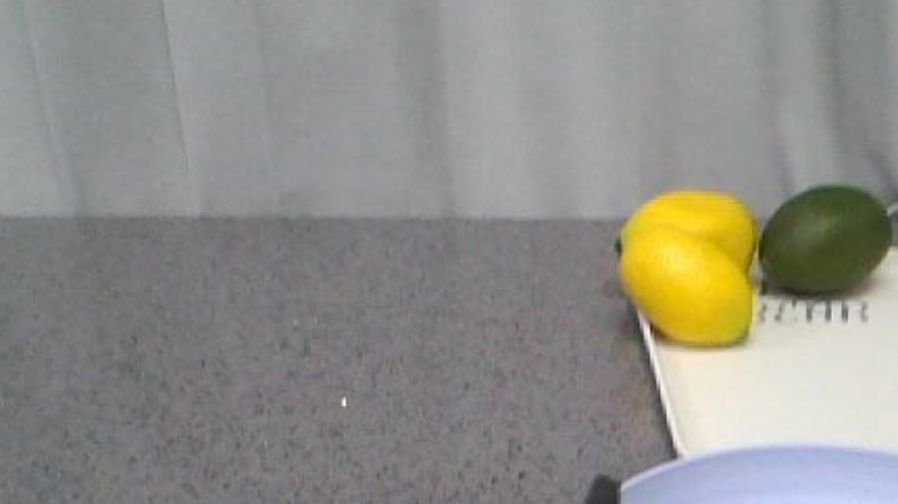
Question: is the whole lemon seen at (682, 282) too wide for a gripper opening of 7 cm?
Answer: no

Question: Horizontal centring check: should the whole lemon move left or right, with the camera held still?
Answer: left

